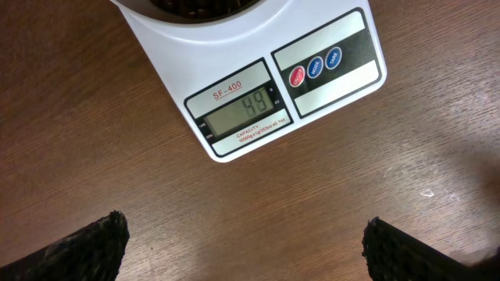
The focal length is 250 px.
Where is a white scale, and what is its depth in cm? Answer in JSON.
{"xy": [262, 69], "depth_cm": 18.5}
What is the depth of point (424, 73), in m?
0.204
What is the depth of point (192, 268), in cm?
25.9
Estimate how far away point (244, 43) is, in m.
0.178
